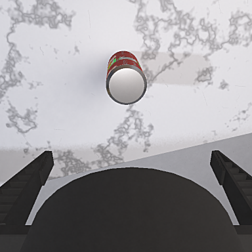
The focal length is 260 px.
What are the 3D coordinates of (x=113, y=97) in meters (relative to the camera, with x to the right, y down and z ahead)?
(-0.016, -0.037, 0.337)

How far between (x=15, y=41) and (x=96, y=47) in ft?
0.436

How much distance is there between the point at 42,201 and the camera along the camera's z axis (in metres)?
1.618

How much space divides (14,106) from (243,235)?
1.486 feet

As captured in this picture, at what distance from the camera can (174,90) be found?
0.475 m

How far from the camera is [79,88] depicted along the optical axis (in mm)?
466

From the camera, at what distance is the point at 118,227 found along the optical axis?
2.64 inches

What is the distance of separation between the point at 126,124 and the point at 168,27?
0.187 meters

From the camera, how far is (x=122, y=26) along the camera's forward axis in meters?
0.428

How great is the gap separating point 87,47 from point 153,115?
0.564 feet

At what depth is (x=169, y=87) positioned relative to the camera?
472mm

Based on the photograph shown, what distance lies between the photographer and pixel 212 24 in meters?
0.432

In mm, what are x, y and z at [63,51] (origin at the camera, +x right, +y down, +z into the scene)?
(-104, -125, 440)

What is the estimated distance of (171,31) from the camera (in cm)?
43.4

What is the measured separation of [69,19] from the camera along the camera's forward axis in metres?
0.421

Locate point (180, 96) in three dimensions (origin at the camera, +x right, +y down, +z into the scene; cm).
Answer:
(10.1, -5.5, 48.0)
